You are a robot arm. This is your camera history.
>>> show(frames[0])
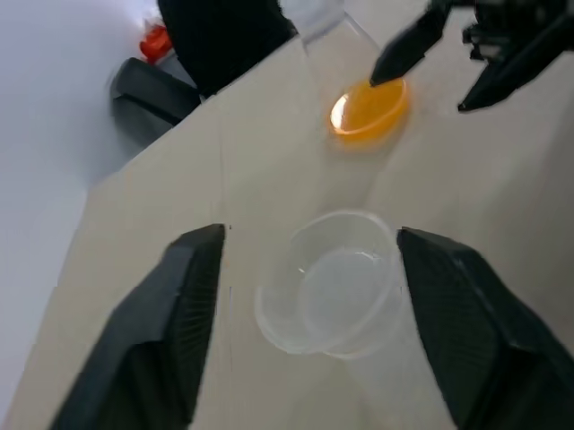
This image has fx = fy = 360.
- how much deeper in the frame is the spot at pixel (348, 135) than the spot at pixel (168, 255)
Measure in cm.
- 32.4 cm.
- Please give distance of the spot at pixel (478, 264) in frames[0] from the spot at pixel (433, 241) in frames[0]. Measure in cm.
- 1.3 cm.
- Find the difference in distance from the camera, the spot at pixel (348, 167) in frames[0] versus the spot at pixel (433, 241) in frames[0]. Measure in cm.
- 30.2 cm.
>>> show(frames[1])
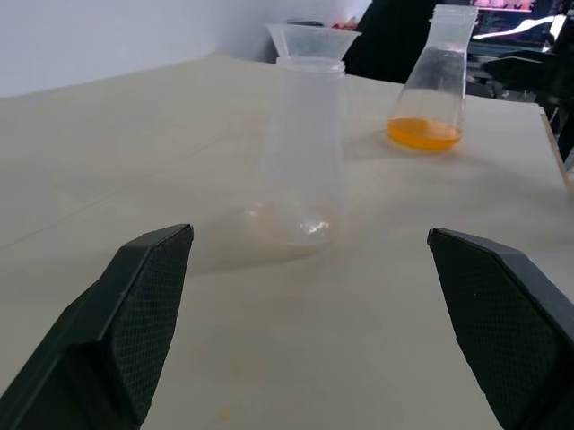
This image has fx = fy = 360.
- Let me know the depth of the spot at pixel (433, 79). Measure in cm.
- 38.9 cm.
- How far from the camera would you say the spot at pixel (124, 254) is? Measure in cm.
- 7.3 cm.
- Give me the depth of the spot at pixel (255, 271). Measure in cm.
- 24.0 cm.
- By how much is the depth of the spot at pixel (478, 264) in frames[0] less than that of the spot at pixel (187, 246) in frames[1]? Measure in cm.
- 2.7 cm.
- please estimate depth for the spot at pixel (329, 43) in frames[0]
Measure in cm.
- 59.6 cm.
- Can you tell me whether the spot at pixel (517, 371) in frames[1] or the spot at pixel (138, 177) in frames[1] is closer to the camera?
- The spot at pixel (517, 371) in frames[1].
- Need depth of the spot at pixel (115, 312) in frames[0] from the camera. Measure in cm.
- 6.3 cm.
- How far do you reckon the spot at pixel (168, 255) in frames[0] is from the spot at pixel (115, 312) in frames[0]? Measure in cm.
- 1.6 cm.
